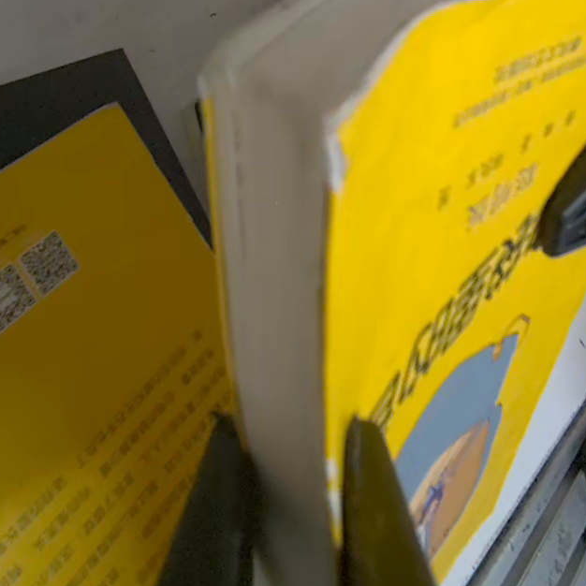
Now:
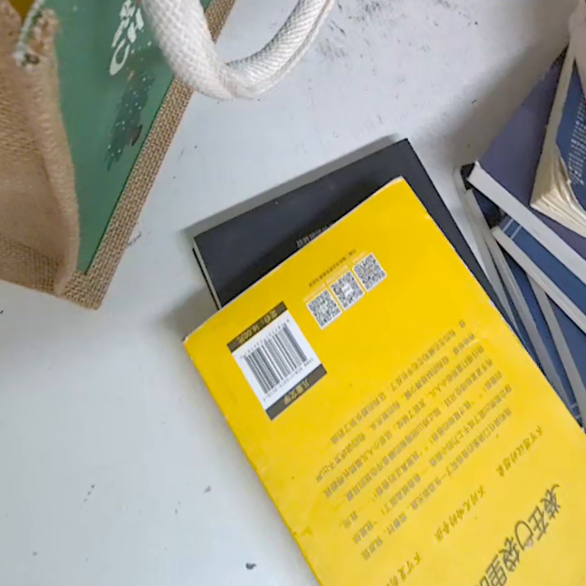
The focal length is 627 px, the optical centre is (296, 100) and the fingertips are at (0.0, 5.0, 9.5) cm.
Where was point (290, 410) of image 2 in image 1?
out of view
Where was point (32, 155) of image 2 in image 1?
out of view
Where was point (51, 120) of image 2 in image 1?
out of view
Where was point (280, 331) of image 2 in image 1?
out of view
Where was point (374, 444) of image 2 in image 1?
[39, 577]
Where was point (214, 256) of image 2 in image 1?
out of view
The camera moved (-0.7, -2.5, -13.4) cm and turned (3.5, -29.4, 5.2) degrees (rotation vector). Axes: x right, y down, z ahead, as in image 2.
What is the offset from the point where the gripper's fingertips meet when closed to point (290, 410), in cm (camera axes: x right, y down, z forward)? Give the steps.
Same point in image 1: out of view, so can't triangulate
Estimated depth: about 29.8 cm
Right of the camera: about -0.3 cm
Down from the camera: about 13.8 cm
From the fingertips = (right, down, depth) - fingertips = (-0.3, 13.8, 29.8) - (0.0, 5.0, 9.5) = (-0.3, 8.8, 20.3) cm
Between the fingers? no
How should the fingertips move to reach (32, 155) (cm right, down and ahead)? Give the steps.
Same point in image 1: out of view, so can't triangulate
Estimated depth: about 18.0 cm
Right of the camera = (x - centre x) * depth / focal length = (32 - 296) * 18.0 / 627 = -7.6 cm
Down from the camera = (y - centre y) * depth / focal length = (155 - 100) * 18.0 / 627 = 1.6 cm
From the fingertips = (right, down, depth) - fingertips = (-7.6, 1.6, 18.0) - (0.0, 5.0, 9.5) = (-7.6, -3.4, 8.5) cm
Between the fingers? no
